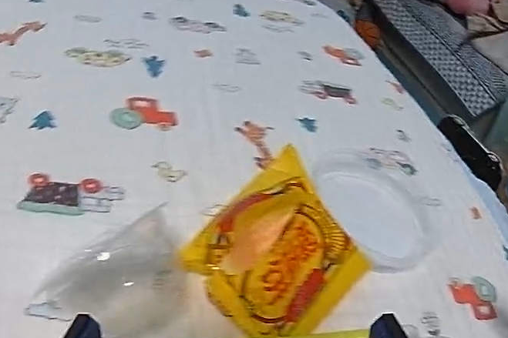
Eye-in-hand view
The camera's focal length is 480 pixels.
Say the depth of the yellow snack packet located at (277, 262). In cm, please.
It's roughly 21.3 cm from the lens.
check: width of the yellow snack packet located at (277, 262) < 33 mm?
No.
